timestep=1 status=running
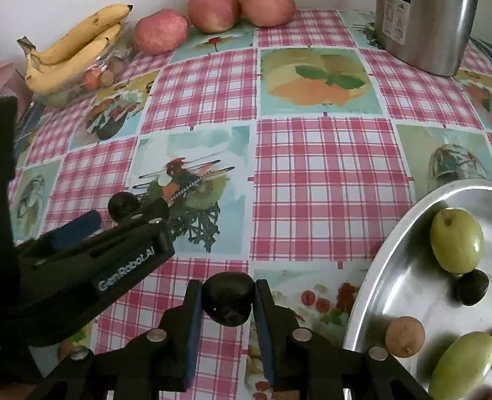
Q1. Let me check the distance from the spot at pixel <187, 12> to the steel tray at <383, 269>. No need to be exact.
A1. Approx. 43 cm.

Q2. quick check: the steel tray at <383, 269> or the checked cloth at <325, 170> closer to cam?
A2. The steel tray.

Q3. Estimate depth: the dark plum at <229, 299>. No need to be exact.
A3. Approx. 11 cm.

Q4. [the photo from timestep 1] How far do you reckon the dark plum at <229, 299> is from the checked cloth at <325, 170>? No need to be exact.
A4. Approx. 13 cm.

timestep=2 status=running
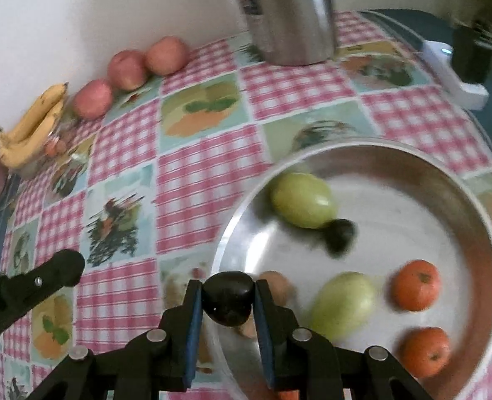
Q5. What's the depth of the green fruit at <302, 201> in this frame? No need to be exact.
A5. Approx. 18 cm.

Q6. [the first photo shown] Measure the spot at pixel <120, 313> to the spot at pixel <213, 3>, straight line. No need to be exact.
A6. Approx. 38 cm.

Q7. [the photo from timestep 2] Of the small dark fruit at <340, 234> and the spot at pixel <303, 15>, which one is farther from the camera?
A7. The spot at pixel <303, 15>.

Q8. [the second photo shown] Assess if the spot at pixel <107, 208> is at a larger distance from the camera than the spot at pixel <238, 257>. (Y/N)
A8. Y.

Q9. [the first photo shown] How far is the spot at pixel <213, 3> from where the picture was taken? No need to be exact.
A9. Approx. 27 cm.

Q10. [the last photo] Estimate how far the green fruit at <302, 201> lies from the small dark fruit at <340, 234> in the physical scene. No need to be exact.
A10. Approx. 4 cm.

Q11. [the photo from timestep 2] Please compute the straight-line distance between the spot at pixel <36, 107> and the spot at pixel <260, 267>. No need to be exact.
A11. Approx. 49 cm.

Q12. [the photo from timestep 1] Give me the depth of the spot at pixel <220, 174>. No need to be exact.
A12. Approx. 21 cm.

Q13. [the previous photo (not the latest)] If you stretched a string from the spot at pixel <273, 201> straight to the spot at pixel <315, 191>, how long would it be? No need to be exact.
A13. Approx. 3 cm.

